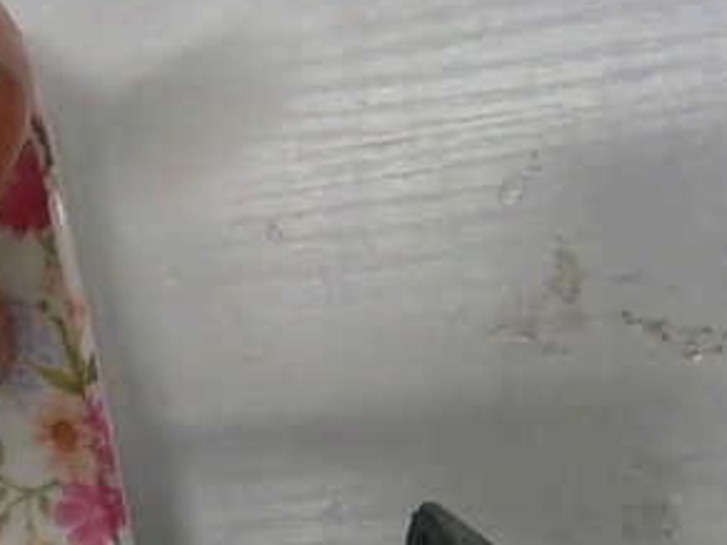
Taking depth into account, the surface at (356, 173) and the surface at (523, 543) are 7cm apart.
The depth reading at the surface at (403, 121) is 19cm.
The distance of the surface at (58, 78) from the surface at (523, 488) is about 11cm.
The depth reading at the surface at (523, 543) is 19cm.
